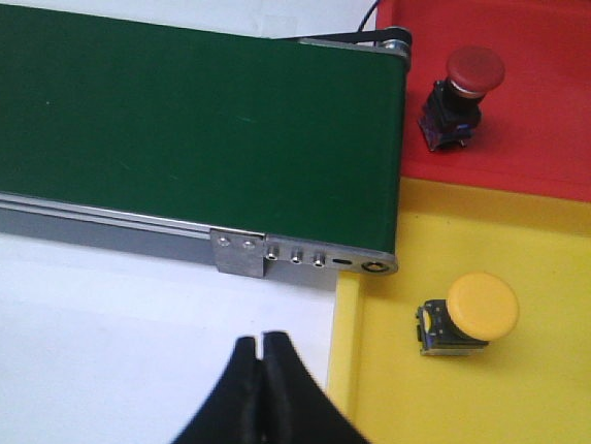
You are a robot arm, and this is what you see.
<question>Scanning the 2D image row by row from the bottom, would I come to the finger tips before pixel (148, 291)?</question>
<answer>Yes</answer>
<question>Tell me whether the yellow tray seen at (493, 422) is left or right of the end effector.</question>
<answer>Right</answer>
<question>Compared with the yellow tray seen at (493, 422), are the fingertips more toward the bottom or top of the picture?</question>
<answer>Top</answer>
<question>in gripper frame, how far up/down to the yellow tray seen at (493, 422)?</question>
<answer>Down: 6.0 in</answer>
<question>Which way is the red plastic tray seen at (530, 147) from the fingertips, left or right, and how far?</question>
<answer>Right: 8.3 in</answer>
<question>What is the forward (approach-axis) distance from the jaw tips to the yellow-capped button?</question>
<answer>~5.8 in</answer>
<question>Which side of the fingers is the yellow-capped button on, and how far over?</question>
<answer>Right: 4.6 in</answer>
